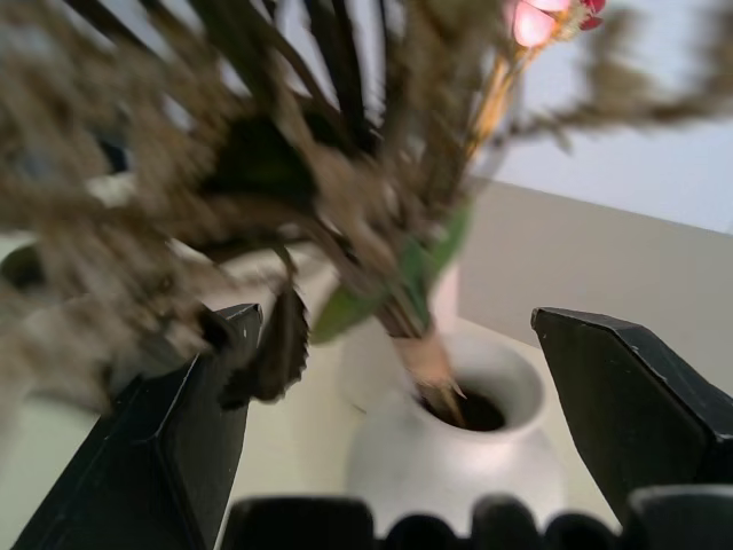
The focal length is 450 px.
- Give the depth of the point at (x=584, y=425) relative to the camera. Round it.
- 8 cm.
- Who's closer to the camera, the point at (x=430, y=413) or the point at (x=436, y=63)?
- The point at (x=436, y=63).
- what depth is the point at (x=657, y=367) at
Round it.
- 7 cm.
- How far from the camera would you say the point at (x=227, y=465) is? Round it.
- 8 cm.
